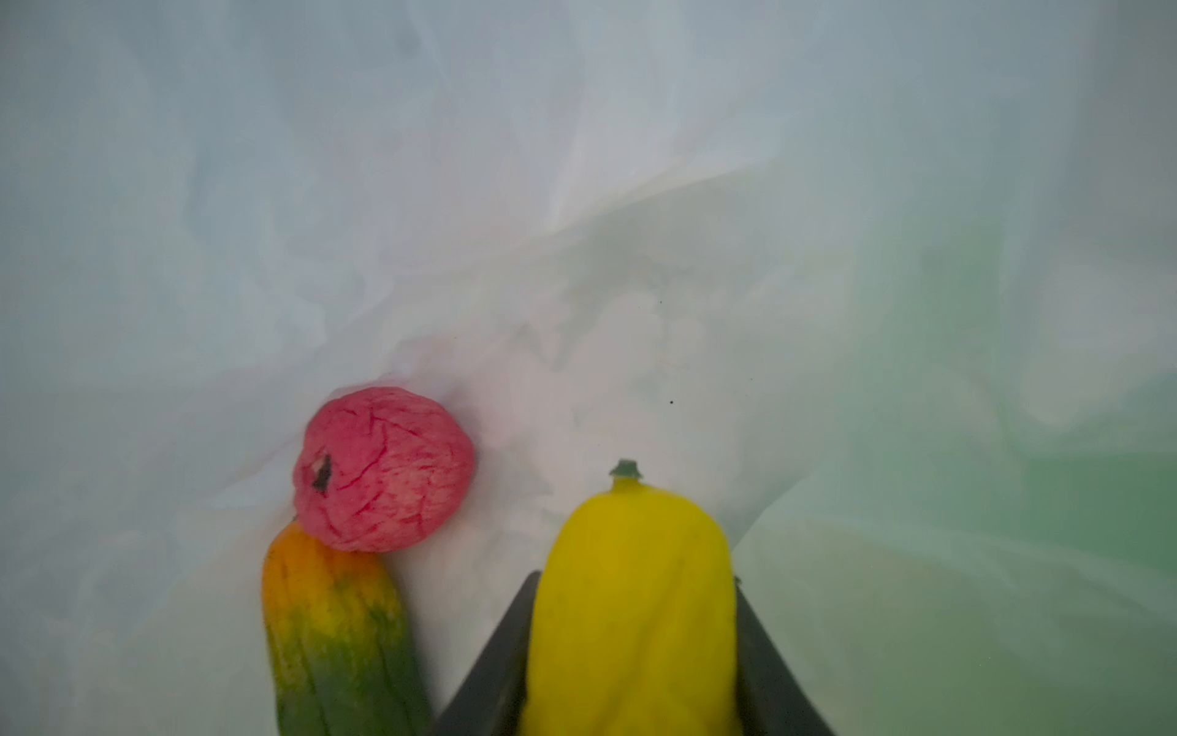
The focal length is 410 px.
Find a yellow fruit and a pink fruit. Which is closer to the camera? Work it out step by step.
Yellow fruit: pixel (639, 693), depth: about 6.0 cm
Pink fruit: pixel (386, 461), depth: about 15.6 cm
Compare the depths: 6.0 < 15.6
Answer: yellow fruit
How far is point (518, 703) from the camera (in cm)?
6.7
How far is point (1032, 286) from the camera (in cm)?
15.6
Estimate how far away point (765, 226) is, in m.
0.20
